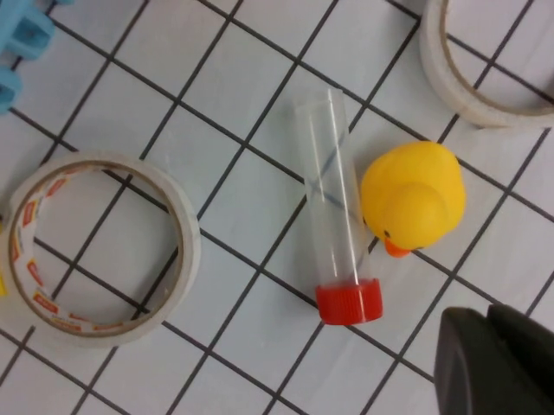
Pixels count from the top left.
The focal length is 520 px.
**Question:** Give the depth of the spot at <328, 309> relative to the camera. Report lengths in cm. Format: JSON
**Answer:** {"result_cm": 23}

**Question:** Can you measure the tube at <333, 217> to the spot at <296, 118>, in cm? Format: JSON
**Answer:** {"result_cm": 5}

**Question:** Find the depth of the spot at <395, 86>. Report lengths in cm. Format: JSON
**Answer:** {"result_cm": 26}

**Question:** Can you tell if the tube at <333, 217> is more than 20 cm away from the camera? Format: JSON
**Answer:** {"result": true}

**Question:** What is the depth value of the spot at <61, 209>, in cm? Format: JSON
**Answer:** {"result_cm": 26}

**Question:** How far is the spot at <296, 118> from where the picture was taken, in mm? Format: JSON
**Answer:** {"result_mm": 251}

